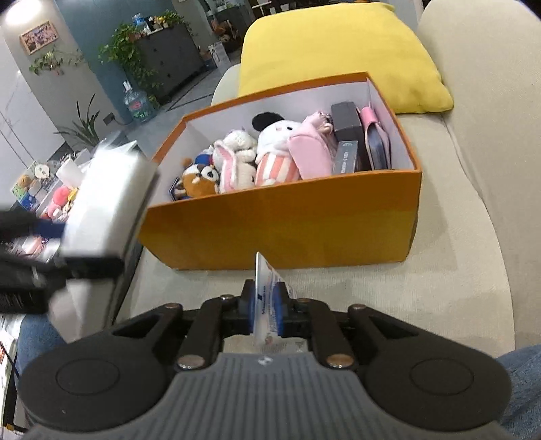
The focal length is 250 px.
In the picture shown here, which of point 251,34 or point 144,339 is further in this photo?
point 251,34

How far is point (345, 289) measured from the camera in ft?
0.806

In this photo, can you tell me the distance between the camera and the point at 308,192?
0.191 m

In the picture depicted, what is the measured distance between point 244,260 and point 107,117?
309.5 cm

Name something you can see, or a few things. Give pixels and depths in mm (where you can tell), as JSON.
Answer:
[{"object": "water bottle", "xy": [137, 102]}, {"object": "yellow cushion", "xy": [342, 51], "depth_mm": 398}, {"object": "flattened tube", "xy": [267, 306]}, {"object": "dark cabinet", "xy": [166, 61], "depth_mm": 2708}, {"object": "beige sofa", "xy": [467, 210], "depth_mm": 234}, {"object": "orange box", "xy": [281, 220], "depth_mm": 222}]

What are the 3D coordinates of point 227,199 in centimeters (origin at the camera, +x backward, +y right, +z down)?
(-21.3, -3.1, -2.2)

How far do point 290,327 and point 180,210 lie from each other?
0.183 meters

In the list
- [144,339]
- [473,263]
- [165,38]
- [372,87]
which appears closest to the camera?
[144,339]

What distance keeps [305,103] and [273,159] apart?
0.110 metres

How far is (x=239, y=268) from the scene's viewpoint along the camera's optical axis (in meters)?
0.307

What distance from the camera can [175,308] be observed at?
84 mm

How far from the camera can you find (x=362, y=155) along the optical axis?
0.943 feet

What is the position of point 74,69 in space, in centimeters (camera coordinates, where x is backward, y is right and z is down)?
(-183.2, -217.0, -178.3)

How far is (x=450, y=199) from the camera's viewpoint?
0.252 m

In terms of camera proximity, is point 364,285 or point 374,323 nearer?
point 374,323

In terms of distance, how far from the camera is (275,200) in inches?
8.03

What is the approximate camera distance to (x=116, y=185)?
17.3 cm

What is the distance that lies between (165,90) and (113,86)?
2.439ft
